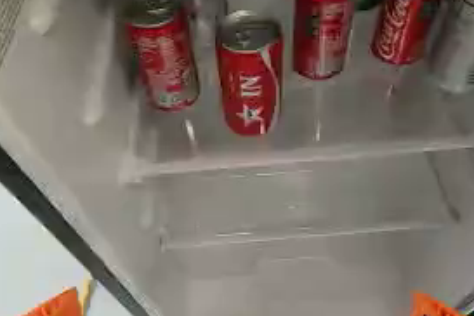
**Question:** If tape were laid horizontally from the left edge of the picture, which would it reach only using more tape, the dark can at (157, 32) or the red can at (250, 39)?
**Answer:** the red can

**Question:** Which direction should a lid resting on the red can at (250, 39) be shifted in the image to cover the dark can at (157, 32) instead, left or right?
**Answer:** left

